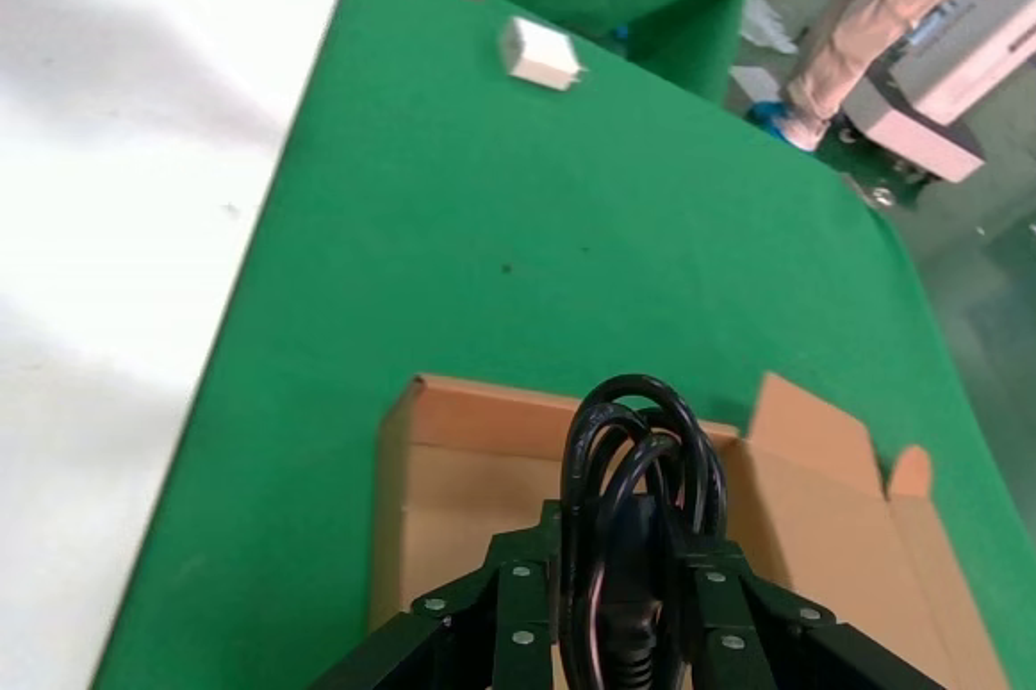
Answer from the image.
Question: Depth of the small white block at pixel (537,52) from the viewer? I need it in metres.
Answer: 0.55

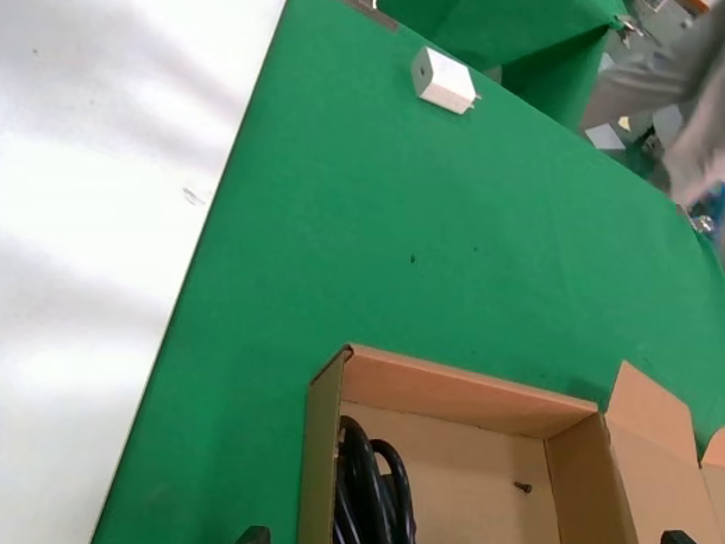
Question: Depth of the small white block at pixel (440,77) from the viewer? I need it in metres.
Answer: 0.51

